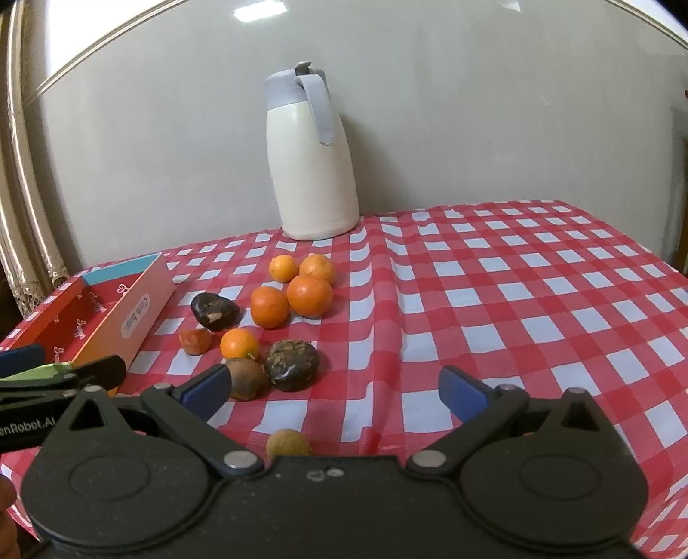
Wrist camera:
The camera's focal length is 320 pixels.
1. In the picture, would the box at column 82, row 327 be moved right or left to get to the rough dark fruit at column 292, row 361?
1) right
2) left
1
2. Is the rough dark fruit at column 292, row 361 too wide to fit between gripper fingers that open to 7 cm?
1) No
2) Yes
1
3. Moving the box at column 82, row 327 toward the brown fruit at column 285, row 441: is that a move to the left or to the right in this view?
1) left
2) right
2
